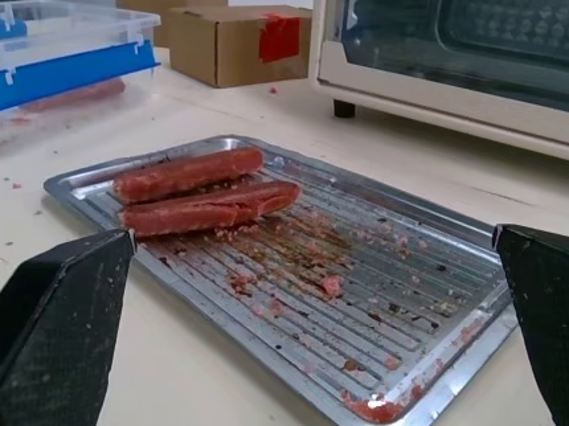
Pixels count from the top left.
<question>Point to any tray, then give the depth in centimeters. It may not be in the frame, in which case answer 'unknown'.</question>
<answer>(430, 360), 18.8 cm</answer>
